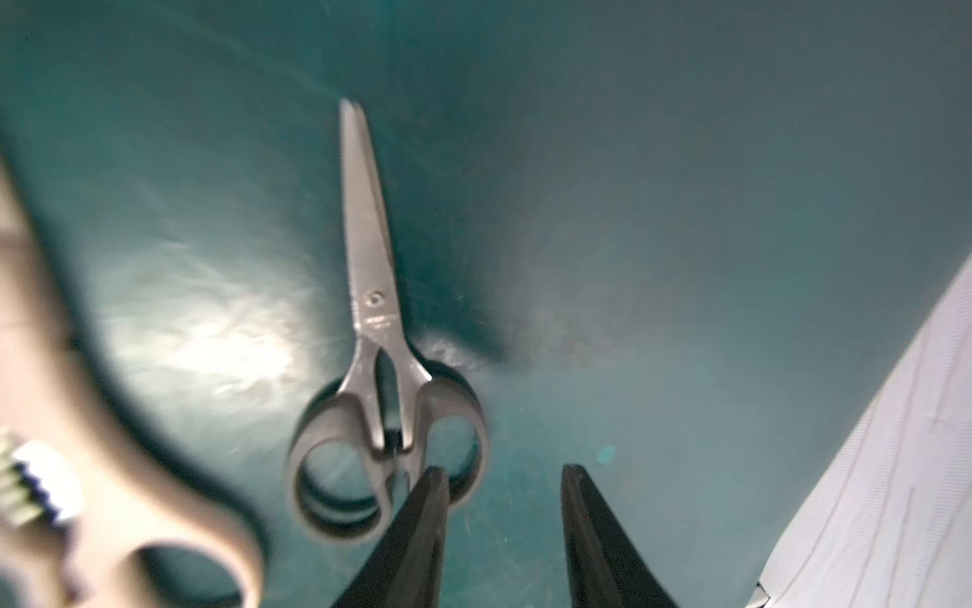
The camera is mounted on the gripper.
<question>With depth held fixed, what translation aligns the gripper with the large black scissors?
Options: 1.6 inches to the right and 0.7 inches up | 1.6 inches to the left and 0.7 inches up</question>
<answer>1.6 inches to the left and 0.7 inches up</answer>
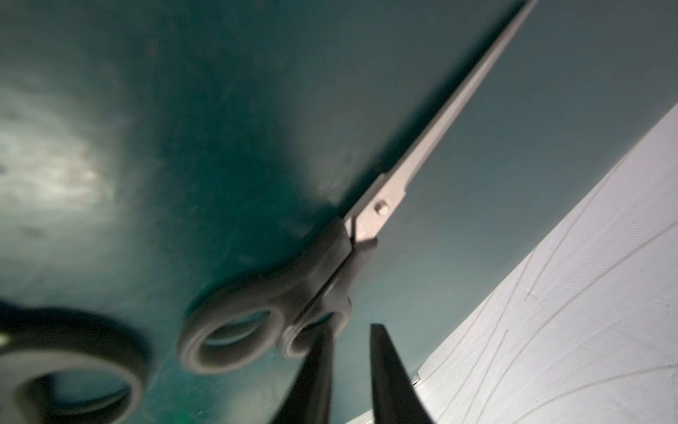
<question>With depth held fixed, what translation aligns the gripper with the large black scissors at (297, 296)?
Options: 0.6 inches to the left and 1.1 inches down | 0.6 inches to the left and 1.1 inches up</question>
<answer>0.6 inches to the left and 1.1 inches up</answer>
